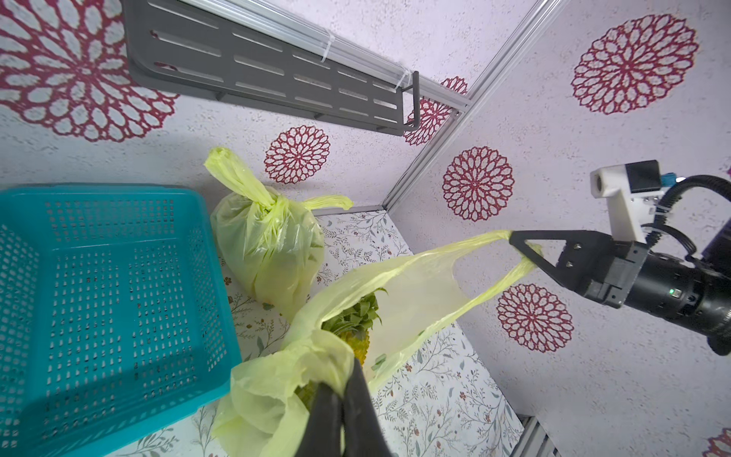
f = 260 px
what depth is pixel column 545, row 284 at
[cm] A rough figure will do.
Roughly 66 centimetres.
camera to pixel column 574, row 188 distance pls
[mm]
It's roughly 604 millimetres from the lens.
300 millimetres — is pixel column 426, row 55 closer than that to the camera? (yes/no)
No.
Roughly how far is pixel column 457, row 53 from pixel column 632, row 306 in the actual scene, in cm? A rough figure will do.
They're about 57 centimetres apart.
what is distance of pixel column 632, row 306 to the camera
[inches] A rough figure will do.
Depth: 10 inches.
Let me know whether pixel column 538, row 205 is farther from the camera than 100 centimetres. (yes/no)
No.
